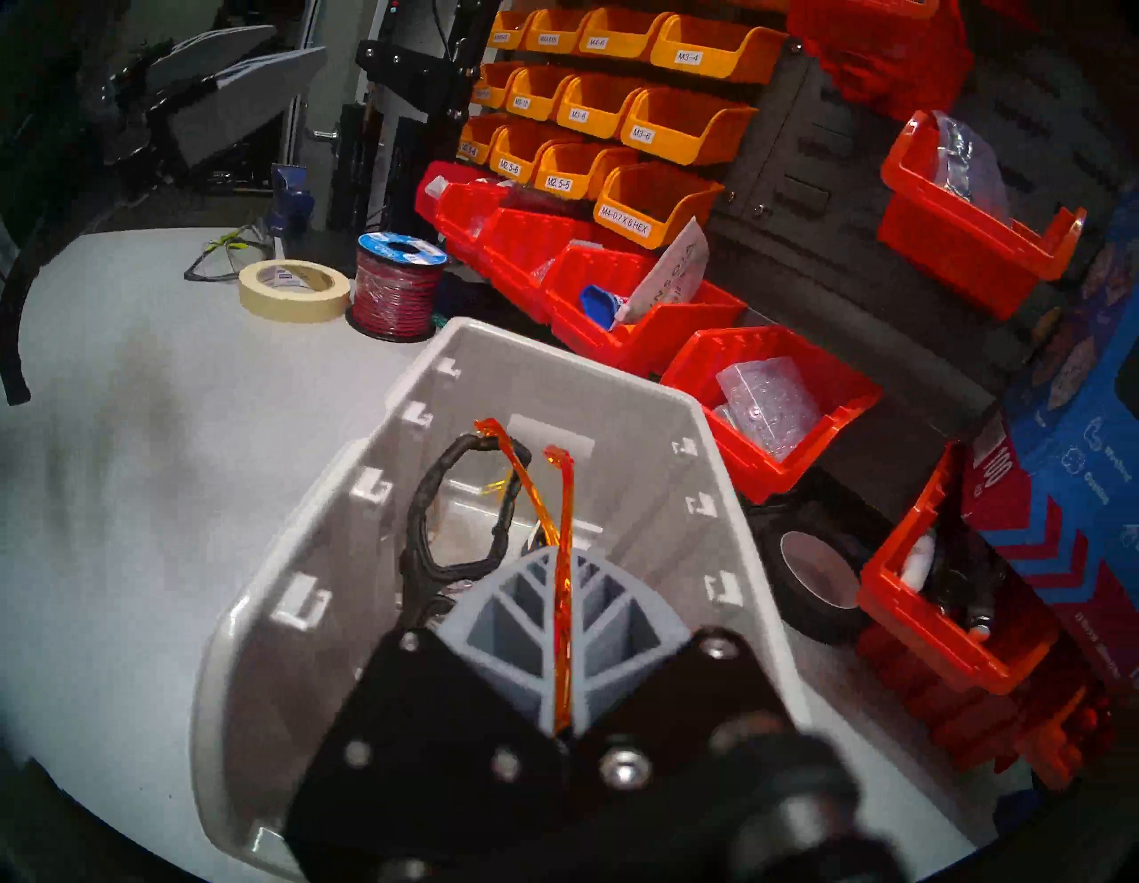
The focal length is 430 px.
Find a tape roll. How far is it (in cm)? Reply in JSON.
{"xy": [270, 286], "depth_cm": 42.0}
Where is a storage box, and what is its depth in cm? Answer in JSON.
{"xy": [654, 498], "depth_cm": 24.6}
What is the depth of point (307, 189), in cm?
56.4
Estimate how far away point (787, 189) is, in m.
0.359
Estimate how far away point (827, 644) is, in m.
0.298
